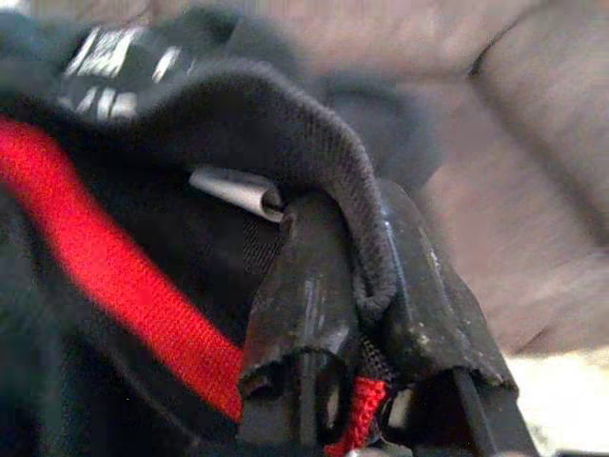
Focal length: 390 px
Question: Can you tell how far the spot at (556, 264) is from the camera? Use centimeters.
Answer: Depth: 52 centimeters.

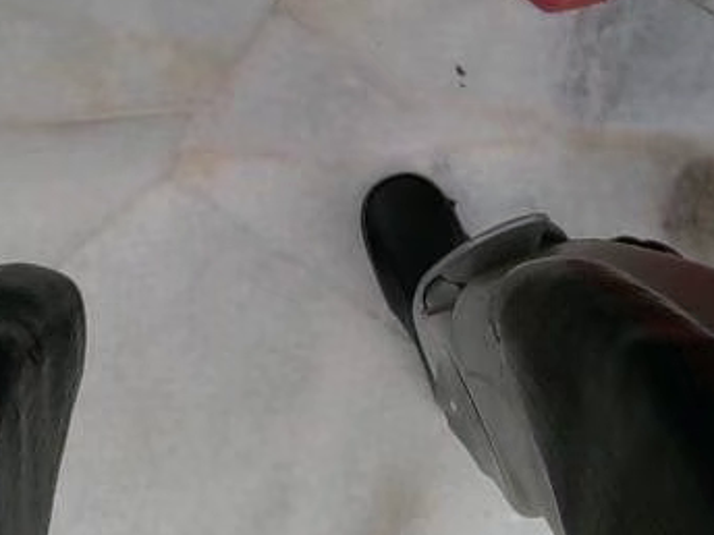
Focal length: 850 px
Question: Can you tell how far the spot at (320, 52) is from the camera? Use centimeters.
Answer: Depth: 63 centimeters.

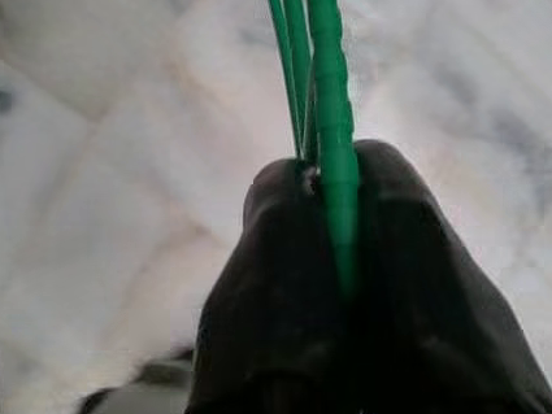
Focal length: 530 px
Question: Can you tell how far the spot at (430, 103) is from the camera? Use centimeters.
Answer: Depth: 71 centimeters.

